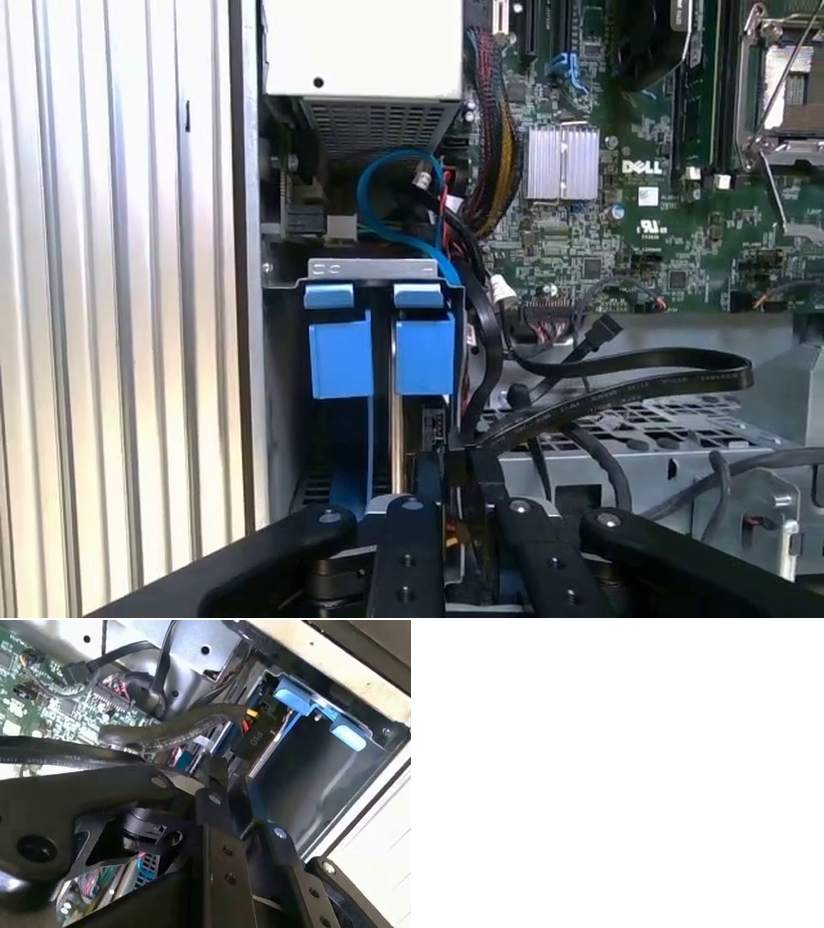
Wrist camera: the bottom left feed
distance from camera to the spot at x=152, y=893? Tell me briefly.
The depth of the spot at x=152, y=893 is 77mm.
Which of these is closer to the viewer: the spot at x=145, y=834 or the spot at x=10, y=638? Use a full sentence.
Between the spot at x=145, y=834 and the spot at x=10, y=638, the one closer to the camera is the spot at x=145, y=834.
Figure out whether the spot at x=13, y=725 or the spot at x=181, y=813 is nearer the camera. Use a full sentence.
For the spot at x=181, y=813 versus the spot at x=13, y=725, closer to the camera is the spot at x=181, y=813.
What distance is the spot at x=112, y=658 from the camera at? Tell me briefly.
The scene depth at the spot at x=112, y=658 is 276mm.
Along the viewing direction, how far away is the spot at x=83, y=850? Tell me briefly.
Measured from the camera, the spot at x=83, y=850 is 89mm away.
